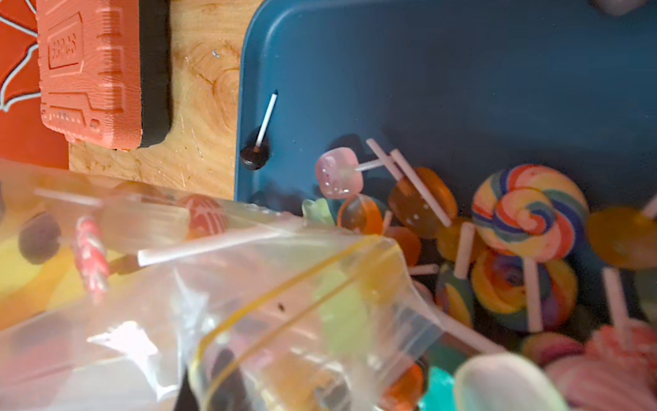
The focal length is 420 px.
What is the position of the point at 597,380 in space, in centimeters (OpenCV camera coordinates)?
(6.0, 3.7, 12.8)

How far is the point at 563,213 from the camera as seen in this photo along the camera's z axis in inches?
5.51

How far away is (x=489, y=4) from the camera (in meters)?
0.15

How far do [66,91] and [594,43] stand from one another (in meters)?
0.40

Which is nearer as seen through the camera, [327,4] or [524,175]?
[524,175]

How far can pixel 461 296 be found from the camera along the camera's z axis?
156 mm

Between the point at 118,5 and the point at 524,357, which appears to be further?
the point at 118,5

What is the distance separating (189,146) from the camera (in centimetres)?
31.0

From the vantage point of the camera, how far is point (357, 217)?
0.19m

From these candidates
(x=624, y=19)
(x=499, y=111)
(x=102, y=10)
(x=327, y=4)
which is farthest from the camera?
(x=102, y=10)

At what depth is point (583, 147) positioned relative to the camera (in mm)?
142

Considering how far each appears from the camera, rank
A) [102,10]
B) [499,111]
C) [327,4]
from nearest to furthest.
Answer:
[499,111] < [327,4] < [102,10]

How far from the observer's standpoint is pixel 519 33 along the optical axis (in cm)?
14.6

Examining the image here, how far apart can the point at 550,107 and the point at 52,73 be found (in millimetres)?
447

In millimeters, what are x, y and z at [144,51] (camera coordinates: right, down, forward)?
(-141, -110, 292)

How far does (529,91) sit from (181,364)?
0.413 ft

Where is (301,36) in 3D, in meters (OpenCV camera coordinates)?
(-0.014, -0.080, 0.208)

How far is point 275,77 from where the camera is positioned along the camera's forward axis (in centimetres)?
22.5

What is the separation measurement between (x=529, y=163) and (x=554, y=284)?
0.109 ft

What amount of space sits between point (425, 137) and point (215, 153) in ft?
0.52

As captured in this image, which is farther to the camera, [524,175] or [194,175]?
[194,175]

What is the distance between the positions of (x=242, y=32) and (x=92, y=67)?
14.4cm

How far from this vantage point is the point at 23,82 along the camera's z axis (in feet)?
1.79
